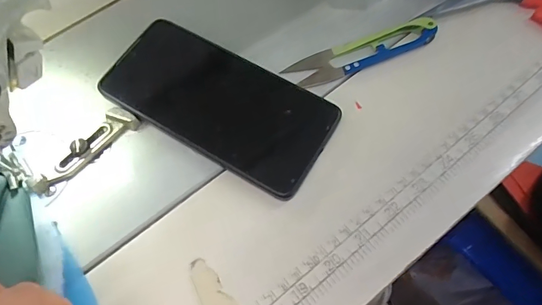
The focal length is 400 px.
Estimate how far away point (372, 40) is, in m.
0.29
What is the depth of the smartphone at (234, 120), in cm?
28.8
